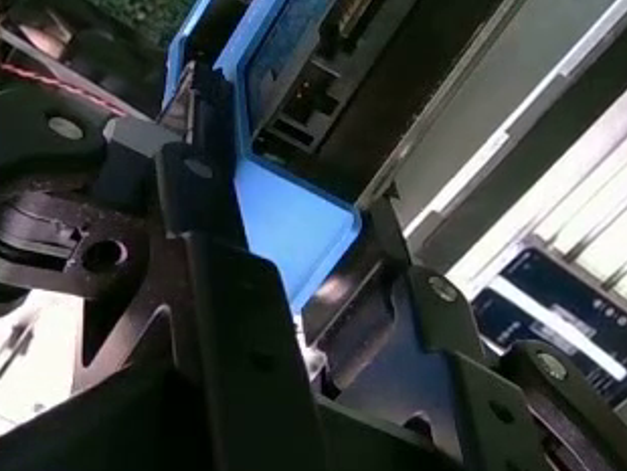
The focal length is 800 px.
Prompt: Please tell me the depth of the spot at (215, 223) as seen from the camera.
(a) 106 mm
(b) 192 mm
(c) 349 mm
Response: a

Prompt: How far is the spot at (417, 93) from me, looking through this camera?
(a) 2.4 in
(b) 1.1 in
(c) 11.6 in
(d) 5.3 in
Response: d

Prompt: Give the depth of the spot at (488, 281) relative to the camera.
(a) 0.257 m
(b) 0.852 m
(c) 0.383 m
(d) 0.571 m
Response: d

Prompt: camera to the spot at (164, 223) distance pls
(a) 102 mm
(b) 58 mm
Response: a

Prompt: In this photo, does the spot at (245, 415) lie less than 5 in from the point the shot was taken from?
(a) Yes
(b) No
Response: a

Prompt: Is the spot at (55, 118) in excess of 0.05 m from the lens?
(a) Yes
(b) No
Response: a

